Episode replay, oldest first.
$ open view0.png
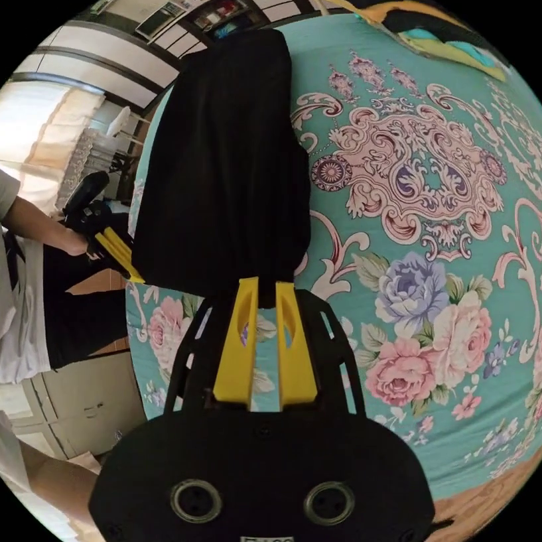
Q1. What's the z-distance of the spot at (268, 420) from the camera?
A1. 0.043 metres

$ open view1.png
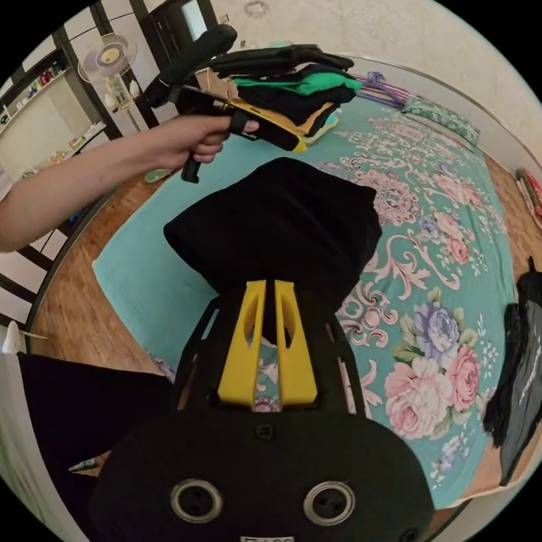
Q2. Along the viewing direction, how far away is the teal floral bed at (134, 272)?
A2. 0.432 metres

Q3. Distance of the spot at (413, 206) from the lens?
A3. 0.443 metres

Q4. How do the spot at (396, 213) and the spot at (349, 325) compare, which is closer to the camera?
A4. the spot at (349, 325)

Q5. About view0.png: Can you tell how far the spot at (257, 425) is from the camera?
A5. 0.042 metres

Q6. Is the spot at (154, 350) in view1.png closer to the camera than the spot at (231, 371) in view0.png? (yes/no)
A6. no

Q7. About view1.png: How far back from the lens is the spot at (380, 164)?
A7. 0.547 metres

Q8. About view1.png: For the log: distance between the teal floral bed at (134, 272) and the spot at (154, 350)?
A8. 0.237 metres

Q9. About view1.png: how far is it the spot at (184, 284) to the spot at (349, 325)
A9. 0.357 metres

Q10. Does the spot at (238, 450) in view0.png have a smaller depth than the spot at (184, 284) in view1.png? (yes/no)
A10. yes

